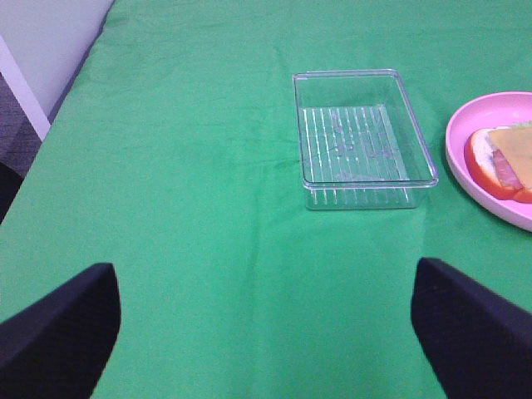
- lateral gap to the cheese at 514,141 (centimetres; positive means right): 28.3
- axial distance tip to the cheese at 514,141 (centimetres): 34.2
